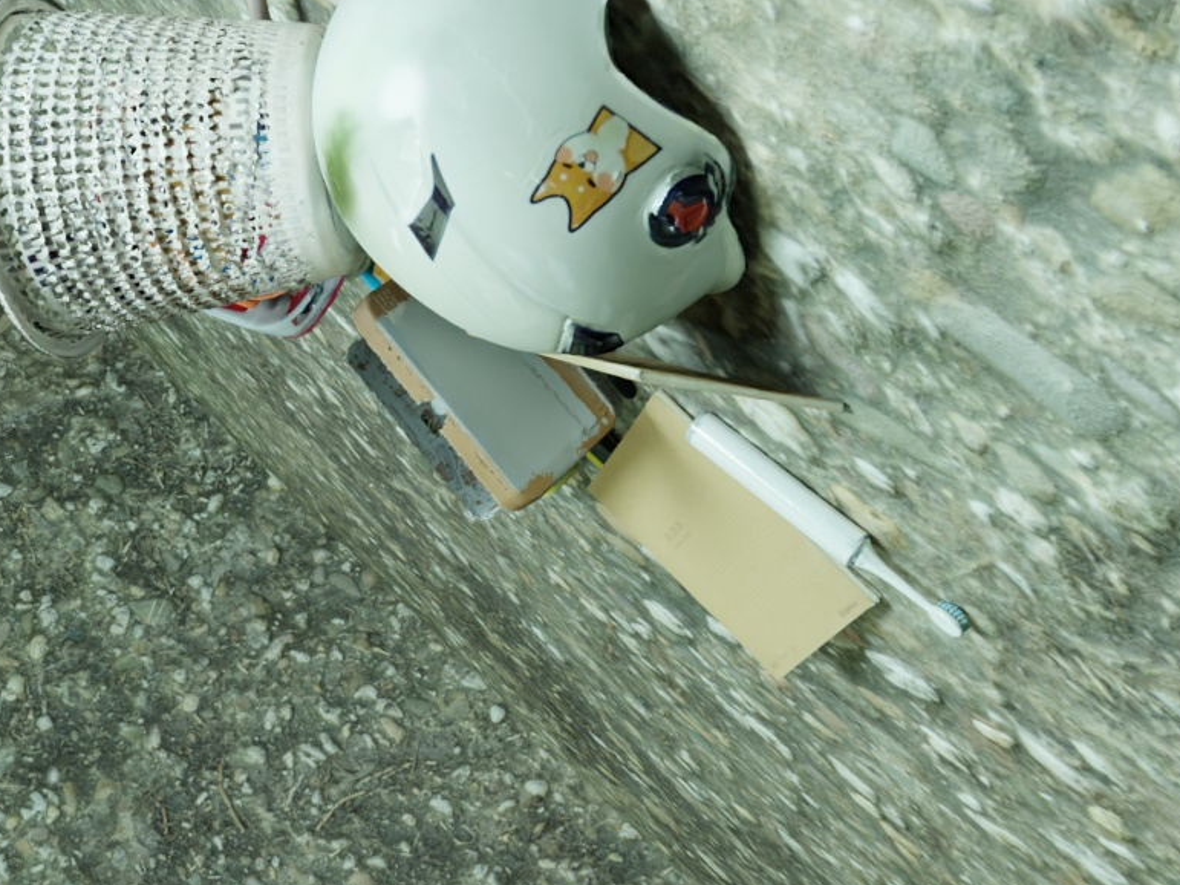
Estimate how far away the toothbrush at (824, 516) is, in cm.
92.5
